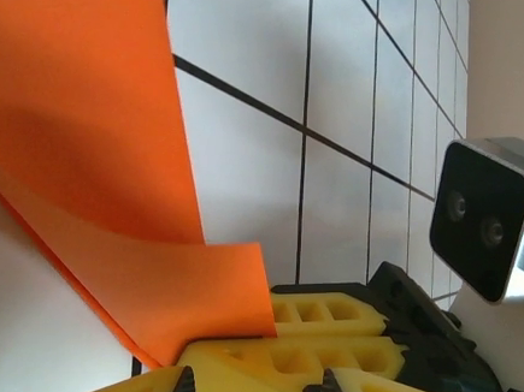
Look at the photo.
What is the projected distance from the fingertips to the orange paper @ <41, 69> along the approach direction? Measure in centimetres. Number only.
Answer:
4.4
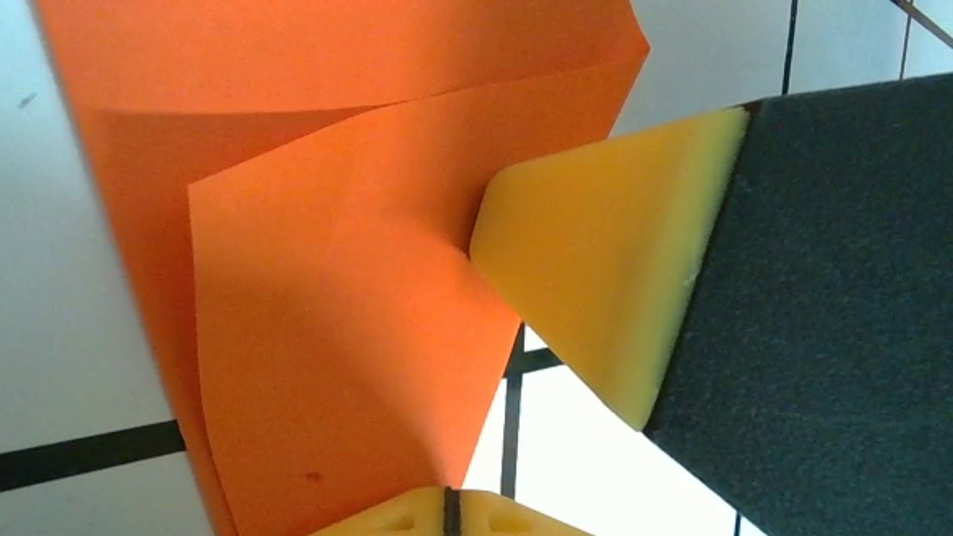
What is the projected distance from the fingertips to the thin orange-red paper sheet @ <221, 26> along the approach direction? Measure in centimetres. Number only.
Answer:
0.7
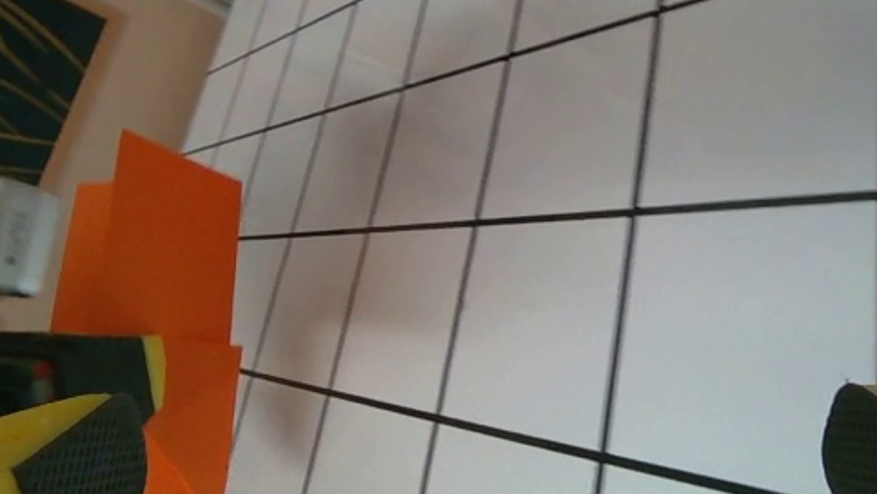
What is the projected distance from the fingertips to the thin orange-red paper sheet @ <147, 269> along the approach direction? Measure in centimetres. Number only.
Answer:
23.4
